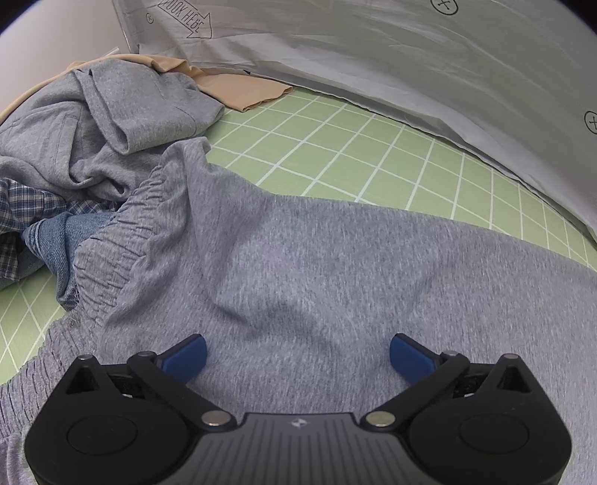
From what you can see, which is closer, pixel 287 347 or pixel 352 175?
pixel 287 347

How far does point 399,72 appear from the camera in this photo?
0.778 feet

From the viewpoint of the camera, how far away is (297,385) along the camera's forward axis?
125mm

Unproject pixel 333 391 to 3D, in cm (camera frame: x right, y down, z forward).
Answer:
(1.7, 5.6, 12.3)

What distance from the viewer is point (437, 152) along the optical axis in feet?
0.80

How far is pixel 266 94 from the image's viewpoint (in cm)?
29.2

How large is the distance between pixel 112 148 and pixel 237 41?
0.936ft

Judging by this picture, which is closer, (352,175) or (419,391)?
(419,391)

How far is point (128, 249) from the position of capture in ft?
0.47

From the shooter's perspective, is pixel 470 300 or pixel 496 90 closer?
pixel 470 300

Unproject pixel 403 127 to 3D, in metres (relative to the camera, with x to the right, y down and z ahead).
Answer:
(0.118, -0.161, 0.264)

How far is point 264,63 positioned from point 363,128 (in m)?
0.18

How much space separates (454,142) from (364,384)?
0.27 metres

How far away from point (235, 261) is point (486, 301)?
0.526 feet

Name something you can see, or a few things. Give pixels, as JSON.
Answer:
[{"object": "gray sweatpants", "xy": [317, 261]}]

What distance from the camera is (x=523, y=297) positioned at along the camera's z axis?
0.500 ft

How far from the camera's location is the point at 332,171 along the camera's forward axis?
22.0 cm

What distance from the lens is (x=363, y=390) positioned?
0.12m
